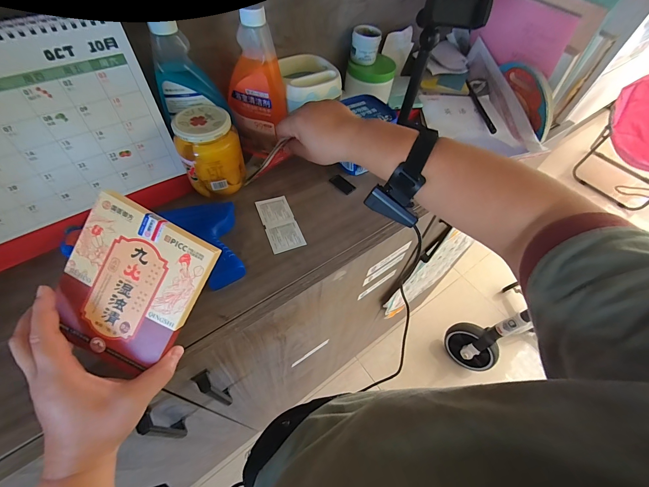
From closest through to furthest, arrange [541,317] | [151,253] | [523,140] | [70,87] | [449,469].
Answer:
1. [449,469]
2. [541,317]
3. [151,253]
4. [70,87]
5. [523,140]

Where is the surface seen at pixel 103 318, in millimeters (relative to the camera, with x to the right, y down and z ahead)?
(-205, 70, 275)

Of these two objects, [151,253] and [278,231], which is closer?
[151,253]

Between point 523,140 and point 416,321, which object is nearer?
point 523,140

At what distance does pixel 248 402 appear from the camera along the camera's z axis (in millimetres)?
633

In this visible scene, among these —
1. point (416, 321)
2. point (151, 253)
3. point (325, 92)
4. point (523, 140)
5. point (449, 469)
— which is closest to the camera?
point (449, 469)

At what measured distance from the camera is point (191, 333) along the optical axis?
33.6cm

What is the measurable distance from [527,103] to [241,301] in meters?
0.646

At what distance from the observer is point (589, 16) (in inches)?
18.36

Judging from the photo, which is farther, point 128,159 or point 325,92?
point 325,92

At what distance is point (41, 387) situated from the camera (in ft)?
0.799

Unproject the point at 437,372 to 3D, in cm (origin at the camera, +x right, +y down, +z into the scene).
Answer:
(60.5, 69.0, 158.7)

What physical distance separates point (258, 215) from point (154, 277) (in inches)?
7.87

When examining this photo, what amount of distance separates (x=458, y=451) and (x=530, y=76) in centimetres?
64.9

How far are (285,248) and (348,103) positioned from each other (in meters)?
0.260

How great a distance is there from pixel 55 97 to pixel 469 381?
5.380 feet

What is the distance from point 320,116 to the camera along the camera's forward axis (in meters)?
0.356

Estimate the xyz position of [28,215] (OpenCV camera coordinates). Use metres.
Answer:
(-0.352, -0.033, 0.351)

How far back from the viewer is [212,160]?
0.393m

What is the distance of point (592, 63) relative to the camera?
1.804 feet

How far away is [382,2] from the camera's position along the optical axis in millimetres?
540

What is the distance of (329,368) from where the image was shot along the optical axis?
40.57 inches

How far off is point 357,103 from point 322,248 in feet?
0.807
